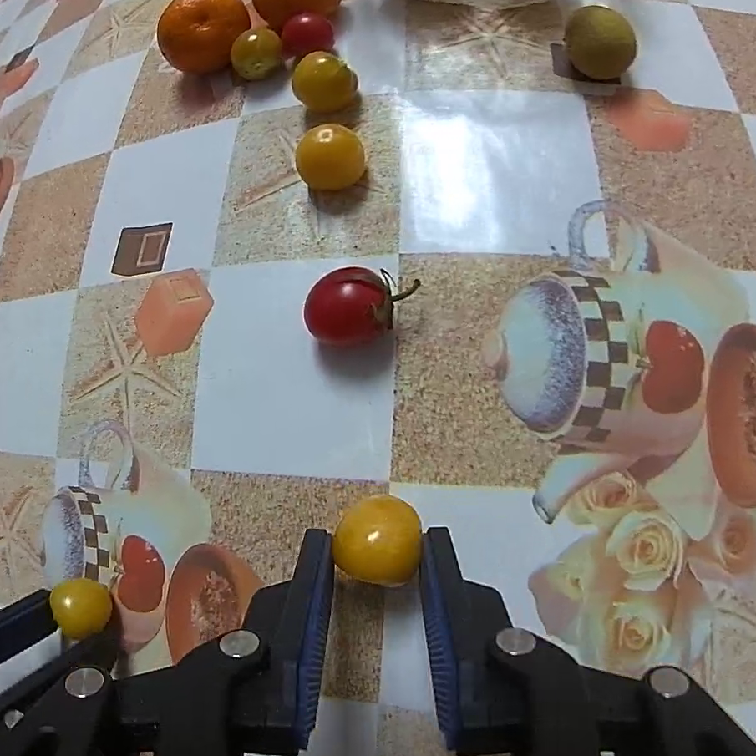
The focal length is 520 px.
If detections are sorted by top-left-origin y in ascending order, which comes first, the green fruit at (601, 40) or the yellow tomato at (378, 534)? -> the green fruit
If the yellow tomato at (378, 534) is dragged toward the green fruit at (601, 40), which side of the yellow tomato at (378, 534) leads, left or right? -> right
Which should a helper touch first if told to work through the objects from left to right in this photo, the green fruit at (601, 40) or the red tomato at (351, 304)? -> the red tomato
